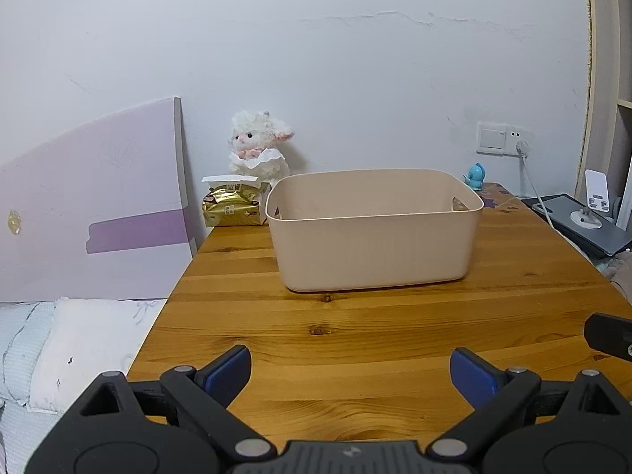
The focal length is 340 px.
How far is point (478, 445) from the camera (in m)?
0.060
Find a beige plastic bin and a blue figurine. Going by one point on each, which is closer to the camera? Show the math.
Beige plastic bin: at (360, 228), depth ≈ 39.8 cm
Blue figurine: at (475, 176), depth ≈ 80.0 cm
Depths: 39.8 < 80.0
Closer: beige plastic bin
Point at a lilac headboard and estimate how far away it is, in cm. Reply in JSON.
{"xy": [98, 200], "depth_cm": 72.8}
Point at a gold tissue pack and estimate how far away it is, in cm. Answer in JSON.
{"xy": [235, 200], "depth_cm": 65.4}
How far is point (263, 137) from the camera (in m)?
0.693
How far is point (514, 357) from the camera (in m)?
0.346
